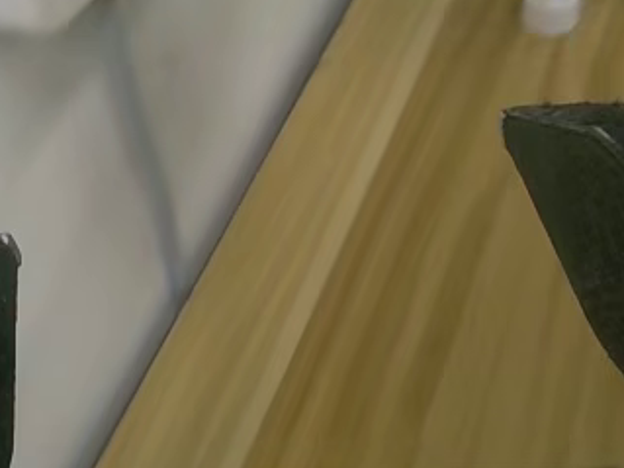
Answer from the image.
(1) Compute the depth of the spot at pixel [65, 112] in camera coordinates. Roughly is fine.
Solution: 24 cm
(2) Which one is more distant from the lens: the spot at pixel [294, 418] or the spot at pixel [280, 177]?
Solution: the spot at pixel [280, 177]
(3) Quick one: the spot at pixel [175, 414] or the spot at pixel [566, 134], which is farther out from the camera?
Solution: the spot at pixel [175, 414]
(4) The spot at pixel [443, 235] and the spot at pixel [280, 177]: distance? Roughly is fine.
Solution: 8 cm
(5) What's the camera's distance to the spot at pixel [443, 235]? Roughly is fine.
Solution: 36 cm
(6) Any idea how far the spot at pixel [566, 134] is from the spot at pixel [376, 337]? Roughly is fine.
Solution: 24 cm
